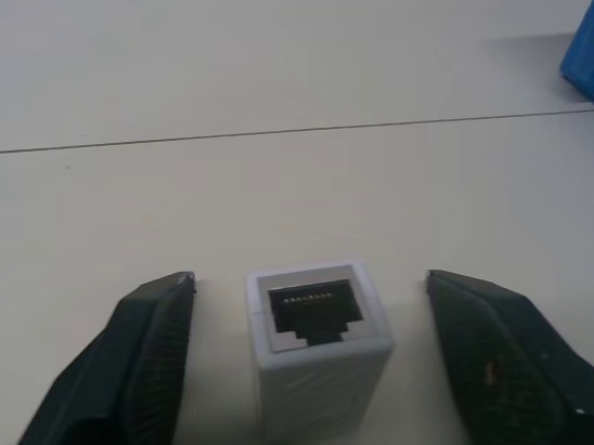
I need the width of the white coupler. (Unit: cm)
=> 2.2cm
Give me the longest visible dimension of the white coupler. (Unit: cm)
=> 3.4cm
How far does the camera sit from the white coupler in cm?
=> 6.9cm
